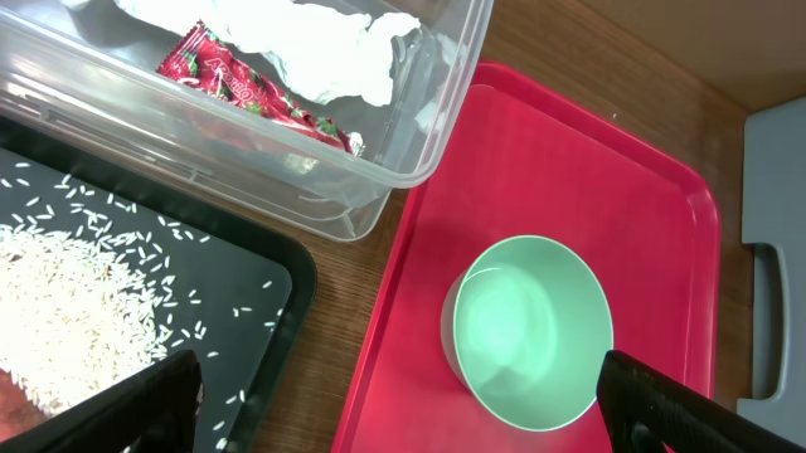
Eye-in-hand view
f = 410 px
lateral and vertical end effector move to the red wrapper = 12.6 cm left, 5.3 cm up
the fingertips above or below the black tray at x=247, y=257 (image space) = below
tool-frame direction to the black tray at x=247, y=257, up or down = down
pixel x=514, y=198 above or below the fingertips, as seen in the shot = above
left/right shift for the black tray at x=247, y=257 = 9.7 cm left
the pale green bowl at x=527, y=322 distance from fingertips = 23.3 cm
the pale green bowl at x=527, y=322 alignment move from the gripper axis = 9.2 cm right, 12.6 cm down
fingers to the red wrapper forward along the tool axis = 19.7 cm
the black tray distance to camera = 25.3 cm
